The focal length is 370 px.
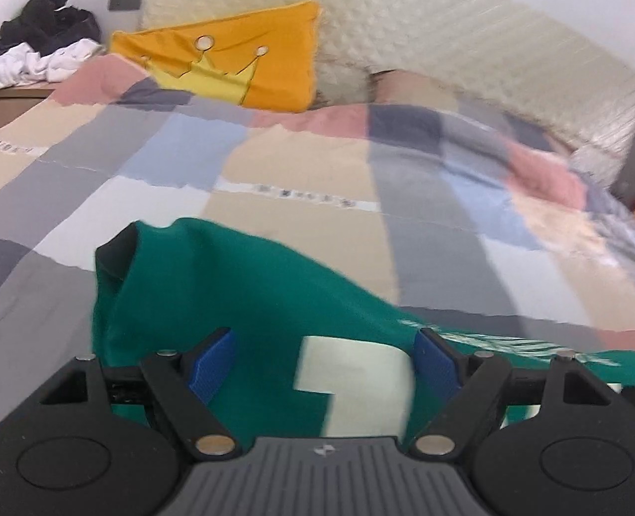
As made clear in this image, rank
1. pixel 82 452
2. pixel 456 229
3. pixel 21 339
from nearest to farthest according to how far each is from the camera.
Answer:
1. pixel 82 452
2. pixel 21 339
3. pixel 456 229

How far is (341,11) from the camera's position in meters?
0.882

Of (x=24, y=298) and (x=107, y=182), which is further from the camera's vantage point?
(x=107, y=182)

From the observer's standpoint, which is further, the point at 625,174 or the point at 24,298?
the point at 625,174

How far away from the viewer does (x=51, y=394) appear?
7.0 cm

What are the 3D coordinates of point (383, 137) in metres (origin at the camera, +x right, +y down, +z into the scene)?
(0.134, -0.246, 0.724)

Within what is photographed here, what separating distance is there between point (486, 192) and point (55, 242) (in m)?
0.728

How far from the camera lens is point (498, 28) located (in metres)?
0.855

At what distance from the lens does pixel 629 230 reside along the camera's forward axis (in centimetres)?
71.2

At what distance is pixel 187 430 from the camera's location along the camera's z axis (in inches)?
2.55

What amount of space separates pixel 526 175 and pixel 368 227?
495 mm

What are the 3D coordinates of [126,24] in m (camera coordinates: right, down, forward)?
(-0.695, -0.831, 1.008)

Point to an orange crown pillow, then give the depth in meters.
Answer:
(237, 65), 0.823 meters

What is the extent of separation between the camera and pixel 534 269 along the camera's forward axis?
0.506 m

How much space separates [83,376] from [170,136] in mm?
593

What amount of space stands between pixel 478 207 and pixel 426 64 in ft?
1.863

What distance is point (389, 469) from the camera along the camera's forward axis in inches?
2.13

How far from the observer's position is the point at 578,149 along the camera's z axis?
39.01 inches
